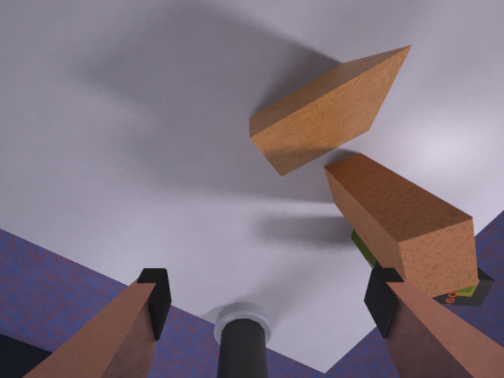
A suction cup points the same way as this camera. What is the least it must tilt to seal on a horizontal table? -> ~21 deg
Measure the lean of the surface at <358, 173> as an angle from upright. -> ~0 deg
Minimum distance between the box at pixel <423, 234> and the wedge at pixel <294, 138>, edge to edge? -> ~1.3 centimetres
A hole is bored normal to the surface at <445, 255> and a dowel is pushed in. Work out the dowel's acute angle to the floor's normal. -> ~0 deg
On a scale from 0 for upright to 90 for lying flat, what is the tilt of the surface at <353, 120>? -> ~33 deg
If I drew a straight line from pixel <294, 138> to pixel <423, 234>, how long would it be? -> ~11.6 centimetres
